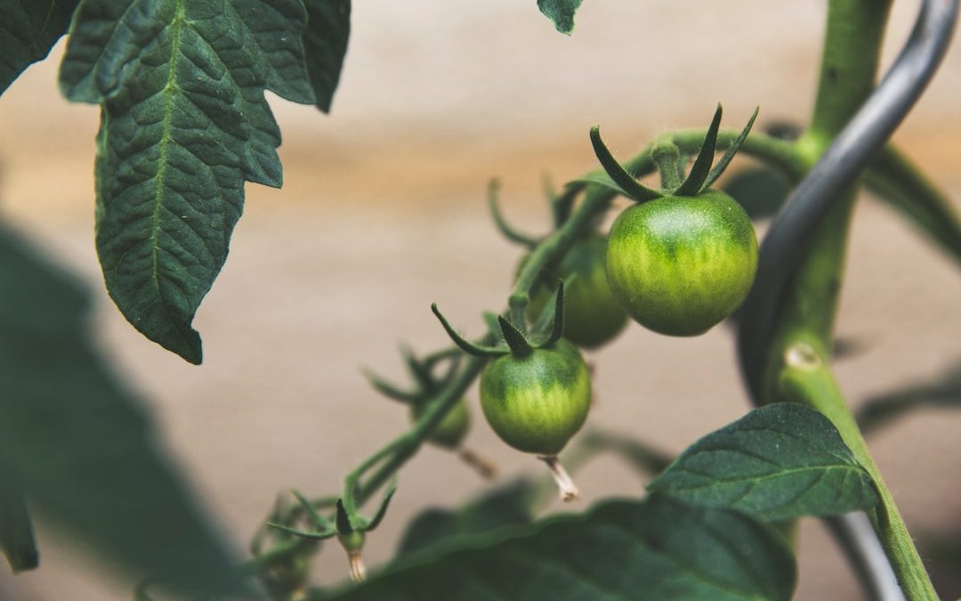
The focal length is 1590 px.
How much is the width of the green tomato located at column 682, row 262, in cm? 2.5 centimetres
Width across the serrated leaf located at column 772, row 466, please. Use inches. 0.7 inches
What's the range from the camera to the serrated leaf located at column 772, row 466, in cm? 25.4 centimetres
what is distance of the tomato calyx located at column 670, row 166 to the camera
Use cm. 27.2 centimetres
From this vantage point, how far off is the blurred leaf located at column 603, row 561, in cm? 24.1 centimetres
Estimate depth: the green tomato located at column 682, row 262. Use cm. 26.4 centimetres
